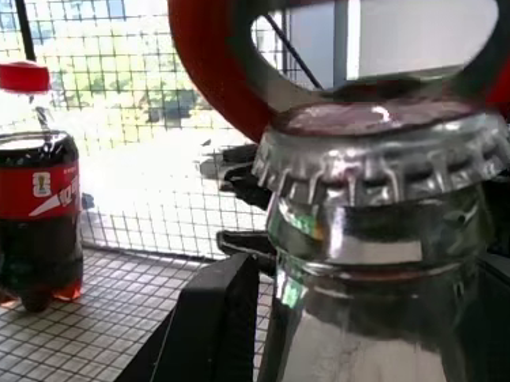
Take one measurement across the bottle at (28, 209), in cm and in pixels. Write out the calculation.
Actual size ~ 15.8 cm
Endpoints: (21, 61), (34, 310)
Apparent size = sqrt((34 - 21)**2 + (310 - 61)**2) = 249 px
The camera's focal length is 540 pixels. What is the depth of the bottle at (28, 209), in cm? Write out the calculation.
Distance = focal length * actual size / apparent size = 540 * 15.8 / 249 = 34.3 cm
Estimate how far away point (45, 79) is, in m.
0.34
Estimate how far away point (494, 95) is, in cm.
7.3
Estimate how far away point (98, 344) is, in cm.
32.1
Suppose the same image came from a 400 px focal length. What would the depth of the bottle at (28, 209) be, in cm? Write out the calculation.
Distance = focal length * actual size / apparent size = 400 * 15.8 / 249 = 25.4 cm
